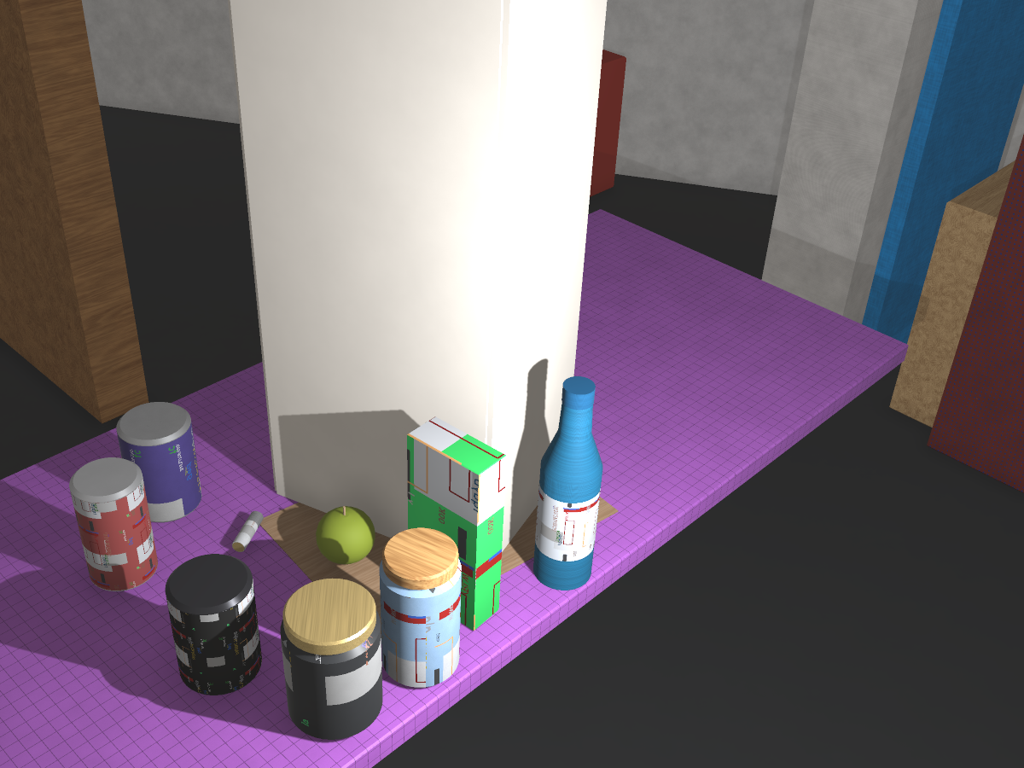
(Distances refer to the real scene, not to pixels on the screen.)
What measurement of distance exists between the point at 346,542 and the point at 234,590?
17.2 centimetres

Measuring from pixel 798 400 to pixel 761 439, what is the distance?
0.104 meters

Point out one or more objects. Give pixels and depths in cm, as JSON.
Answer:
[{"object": "can", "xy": [114, 523], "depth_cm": 108.4}, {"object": "box", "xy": [461, 507], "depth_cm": 103.9}]

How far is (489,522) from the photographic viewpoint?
105.0 centimetres

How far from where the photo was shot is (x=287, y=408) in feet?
3.895

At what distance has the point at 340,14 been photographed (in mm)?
920

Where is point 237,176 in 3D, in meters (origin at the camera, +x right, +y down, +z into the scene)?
(-0.833, -0.631, 3.502)

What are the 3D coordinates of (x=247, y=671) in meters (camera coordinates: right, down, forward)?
(-0.237, 0.258, 1.036)

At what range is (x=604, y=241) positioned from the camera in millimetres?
1795

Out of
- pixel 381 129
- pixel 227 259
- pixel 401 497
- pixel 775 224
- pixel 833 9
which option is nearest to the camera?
pixel 381 129

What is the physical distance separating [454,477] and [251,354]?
1.776 m

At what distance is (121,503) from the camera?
3.533 ft

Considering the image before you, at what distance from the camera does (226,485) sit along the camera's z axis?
4.183 ft

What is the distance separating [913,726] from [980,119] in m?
1.367

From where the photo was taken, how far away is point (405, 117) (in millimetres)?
940

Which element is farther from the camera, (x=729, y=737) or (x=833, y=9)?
(x=833, y=9)

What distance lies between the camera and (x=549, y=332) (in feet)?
3.745

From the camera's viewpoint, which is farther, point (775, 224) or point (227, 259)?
point (227, 259)
